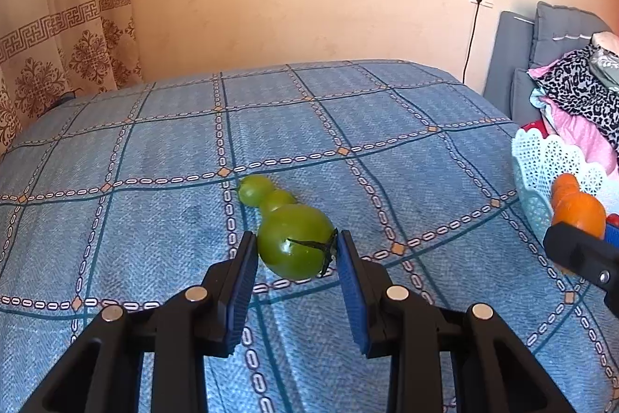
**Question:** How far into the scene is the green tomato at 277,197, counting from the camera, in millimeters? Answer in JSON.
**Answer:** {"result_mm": 223}

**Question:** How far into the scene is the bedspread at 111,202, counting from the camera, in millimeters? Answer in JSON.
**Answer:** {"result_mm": 229}

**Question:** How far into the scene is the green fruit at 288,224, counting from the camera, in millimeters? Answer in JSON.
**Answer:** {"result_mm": 114}

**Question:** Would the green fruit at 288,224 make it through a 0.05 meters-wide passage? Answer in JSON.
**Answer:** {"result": true}

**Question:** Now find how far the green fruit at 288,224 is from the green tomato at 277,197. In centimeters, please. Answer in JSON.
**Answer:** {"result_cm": 11.0}

